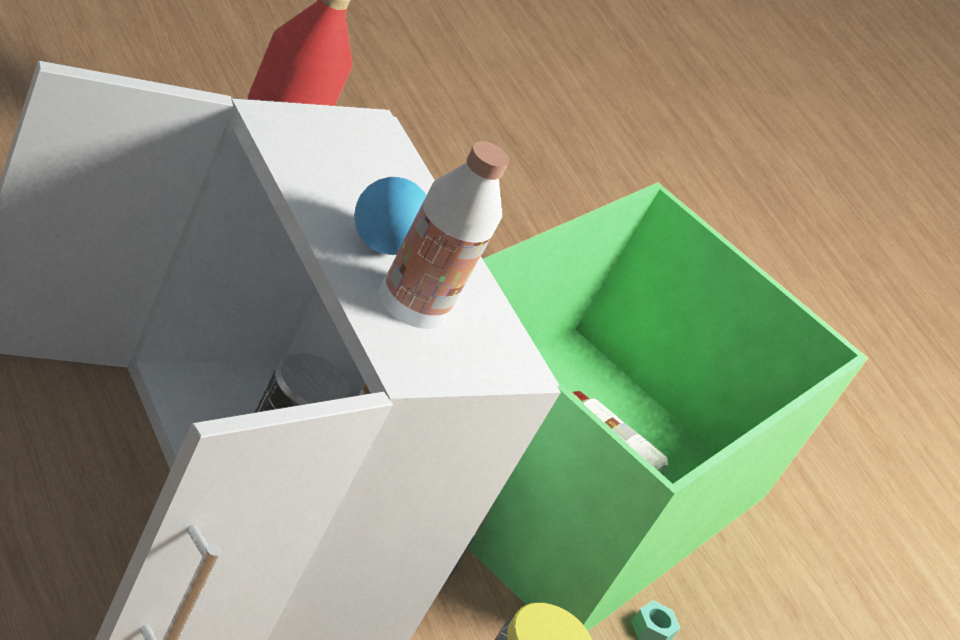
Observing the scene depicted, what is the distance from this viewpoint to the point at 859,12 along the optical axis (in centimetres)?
317.6

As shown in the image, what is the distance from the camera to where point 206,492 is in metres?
1.291

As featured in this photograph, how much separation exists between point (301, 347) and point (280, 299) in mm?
63

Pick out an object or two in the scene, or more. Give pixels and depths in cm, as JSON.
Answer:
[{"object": "nut", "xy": [654, 618], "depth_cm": 177.7}, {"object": "ball", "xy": [387, 212], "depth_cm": 143.7}]

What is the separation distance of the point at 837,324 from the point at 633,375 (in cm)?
41.5

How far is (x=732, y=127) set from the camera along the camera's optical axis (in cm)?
264.6

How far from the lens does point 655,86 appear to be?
2642 millimetres

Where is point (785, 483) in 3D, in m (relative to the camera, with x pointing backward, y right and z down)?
(-2.045, 0.348, 0.186)

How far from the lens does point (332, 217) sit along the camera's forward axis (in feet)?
4.888

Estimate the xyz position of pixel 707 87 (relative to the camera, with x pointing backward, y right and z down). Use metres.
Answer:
(-2.710, 0.344, -0.351)

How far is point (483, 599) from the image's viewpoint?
1708 mm

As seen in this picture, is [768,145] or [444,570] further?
[768,145]

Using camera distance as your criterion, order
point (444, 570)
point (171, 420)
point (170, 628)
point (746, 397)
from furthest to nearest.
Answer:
point (746, 397) → point (171, 420) → point (444, 570) → point (170, 628)

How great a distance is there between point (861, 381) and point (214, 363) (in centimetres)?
89.9

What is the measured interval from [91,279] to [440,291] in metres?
0.407

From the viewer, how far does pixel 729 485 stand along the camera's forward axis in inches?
69.84

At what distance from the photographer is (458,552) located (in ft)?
5.090

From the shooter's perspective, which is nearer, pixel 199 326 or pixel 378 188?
pixel 378 188
